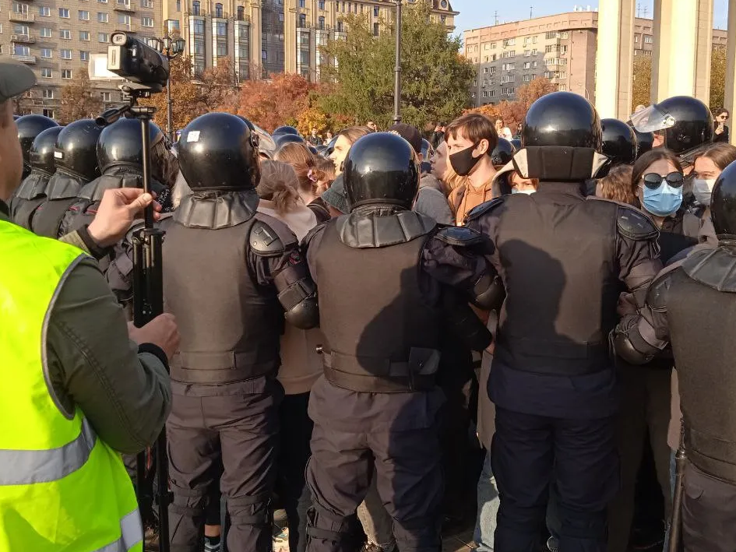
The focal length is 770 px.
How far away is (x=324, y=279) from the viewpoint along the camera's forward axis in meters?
3.39

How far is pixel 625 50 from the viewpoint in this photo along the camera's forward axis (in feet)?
93.2

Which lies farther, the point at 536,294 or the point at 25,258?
the point at 536,294

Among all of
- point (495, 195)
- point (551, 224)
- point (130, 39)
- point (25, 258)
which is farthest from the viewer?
point (495, 195)

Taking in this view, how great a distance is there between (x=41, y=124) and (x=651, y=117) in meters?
5.64

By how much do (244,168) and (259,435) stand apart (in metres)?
1.26

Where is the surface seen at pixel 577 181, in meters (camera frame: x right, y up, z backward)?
(0.94, 0.43, -3.44)

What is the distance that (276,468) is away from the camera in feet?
12.3

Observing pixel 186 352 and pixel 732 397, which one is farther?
pixel 186 352

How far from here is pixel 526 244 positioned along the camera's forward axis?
3.34 meters

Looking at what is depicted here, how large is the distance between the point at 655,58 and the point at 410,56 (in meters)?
12.9

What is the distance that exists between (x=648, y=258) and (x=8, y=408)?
2534 millimetres

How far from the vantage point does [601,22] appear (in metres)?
29.2

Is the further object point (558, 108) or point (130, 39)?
point (558, 108)

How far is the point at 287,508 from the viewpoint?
14.1ft

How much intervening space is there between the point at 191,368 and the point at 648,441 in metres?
2.37

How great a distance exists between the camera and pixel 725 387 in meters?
2.66

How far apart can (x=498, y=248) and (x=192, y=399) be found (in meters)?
1.56

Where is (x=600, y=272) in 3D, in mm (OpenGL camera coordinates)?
(972, 14, -3228)

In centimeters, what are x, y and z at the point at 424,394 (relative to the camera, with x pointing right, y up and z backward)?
(25, -51, -339)

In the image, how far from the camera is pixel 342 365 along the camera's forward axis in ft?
11.2

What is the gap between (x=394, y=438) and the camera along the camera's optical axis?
10.8 feet

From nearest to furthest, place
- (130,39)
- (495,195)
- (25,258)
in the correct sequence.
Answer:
(25,258), (130,39), (495,195)
